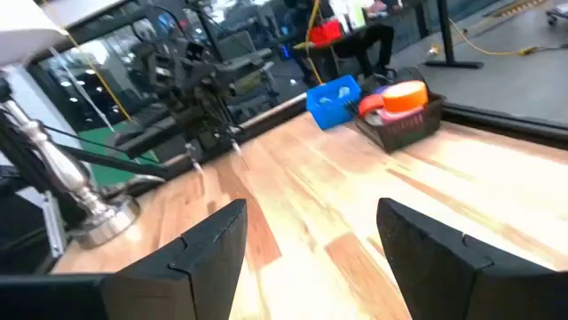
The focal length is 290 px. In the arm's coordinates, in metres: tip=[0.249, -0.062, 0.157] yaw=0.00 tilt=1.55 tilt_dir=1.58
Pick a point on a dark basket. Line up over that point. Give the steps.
Dark basket: pixel (399, 133)
Spot straight below the gripper: below the image
Gap right in the image ~ 0.118 m
Gap up in the image ~ 0.309 m
Image right, in the arm's axes = (cos(yaw), sin(yaw)) = (cos(0.00), sin(0.00)) = (1.000, 0.000)
Image up, in the arm's axes = (-sin(yaw), cos(yaw)) = (0.000, 1.000)
Move = gap right * image right + gap up * image up = 0.118 * (1.000, 0.000) + 0.309 * (0.000, 1.000) = (0.118, 0.309) m
Goal = tip + move = (0.249, -0.062) + (0.118, 0.309) = (0.367, 0.247) m
Distance to move = sqrt(0.118**2 + 0.309**2) = 0.331 m
Already lined up (within 0.02 m)? 0.331 >= 0.02, so no
